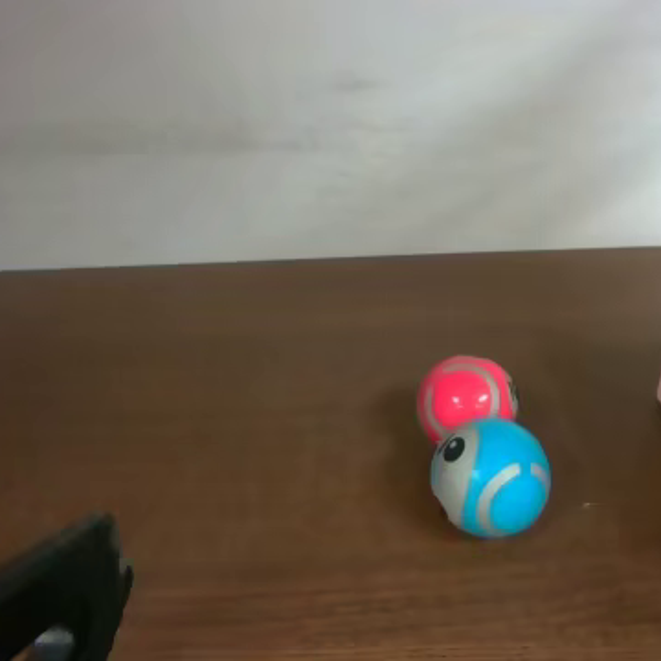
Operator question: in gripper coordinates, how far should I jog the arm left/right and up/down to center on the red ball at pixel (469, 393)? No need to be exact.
The in-plane displacement from the gripper axis to the red ball at pixel (469, 393) amounts to 30 millimetres to the right and 103 millimetres down.

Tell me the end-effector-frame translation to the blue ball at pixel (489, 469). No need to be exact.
The fingertips will meet the blue ball at pixel (489, 469) after a gripper-frame move of 35 millimetres to the right, 106 millimetres down and 149 millimetres forward.

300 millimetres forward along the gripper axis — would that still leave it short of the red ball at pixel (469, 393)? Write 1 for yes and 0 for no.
0

